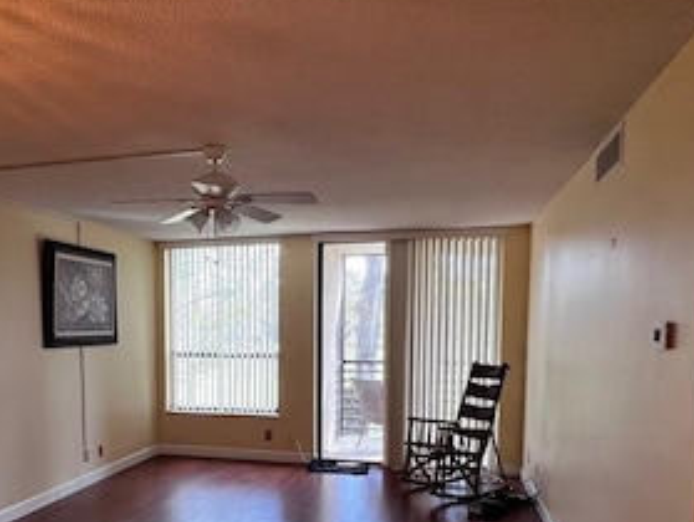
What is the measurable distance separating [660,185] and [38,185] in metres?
3.33

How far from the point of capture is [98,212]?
5.02 meters

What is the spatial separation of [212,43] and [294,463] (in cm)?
496

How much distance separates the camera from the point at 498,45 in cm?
228

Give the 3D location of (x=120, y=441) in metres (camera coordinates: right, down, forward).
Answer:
(-2.18, 1.72, 5.82)

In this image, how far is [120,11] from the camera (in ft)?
6.29

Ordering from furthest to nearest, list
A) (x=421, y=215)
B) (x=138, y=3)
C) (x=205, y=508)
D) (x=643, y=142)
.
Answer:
(x=421, y=215) > (x=205, y=508) > (x=643, y=142) > (x=138, y=3)

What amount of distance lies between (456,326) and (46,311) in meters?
3.67

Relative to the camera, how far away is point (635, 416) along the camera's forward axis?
102 inches

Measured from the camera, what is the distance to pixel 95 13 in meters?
1.93

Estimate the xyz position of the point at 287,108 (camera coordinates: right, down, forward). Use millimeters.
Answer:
(-267, -586, 2769)

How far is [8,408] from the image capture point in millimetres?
4227

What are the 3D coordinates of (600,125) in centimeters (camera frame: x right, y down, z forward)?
(106, -54, 319)

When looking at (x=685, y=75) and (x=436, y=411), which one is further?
(x=436, y=411)

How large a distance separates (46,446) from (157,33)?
3.74 meters

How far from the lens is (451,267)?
6365mm

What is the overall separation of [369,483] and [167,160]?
3440mm

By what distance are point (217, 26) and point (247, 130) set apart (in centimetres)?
102

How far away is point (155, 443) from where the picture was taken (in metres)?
6.55

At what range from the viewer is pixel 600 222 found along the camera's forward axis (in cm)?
338

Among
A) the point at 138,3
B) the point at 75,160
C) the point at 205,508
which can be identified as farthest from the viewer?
the point at 205,508

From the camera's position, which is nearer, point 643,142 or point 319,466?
point 643,142

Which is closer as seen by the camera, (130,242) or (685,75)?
(685,75)
